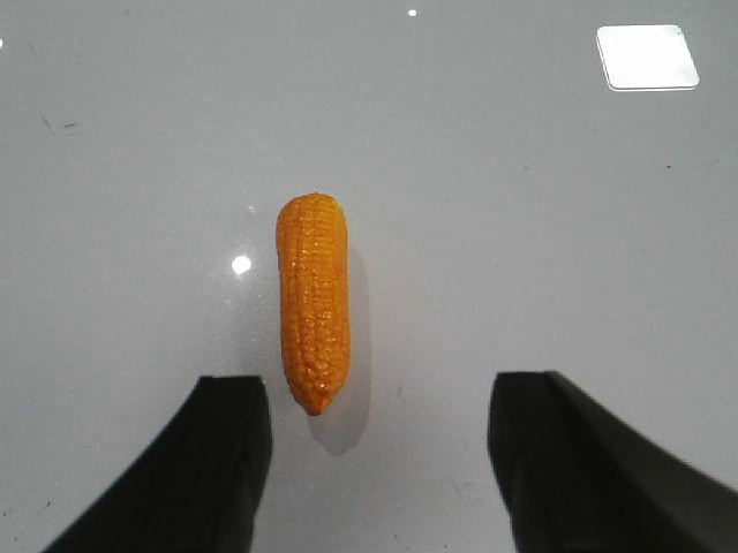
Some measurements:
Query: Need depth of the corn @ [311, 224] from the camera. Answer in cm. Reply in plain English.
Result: The depth is 33.7 cm.
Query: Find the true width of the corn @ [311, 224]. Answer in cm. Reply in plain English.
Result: Approximately 3.7 cm.
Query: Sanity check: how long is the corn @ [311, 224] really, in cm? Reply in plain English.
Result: That's around 13.2 cm.
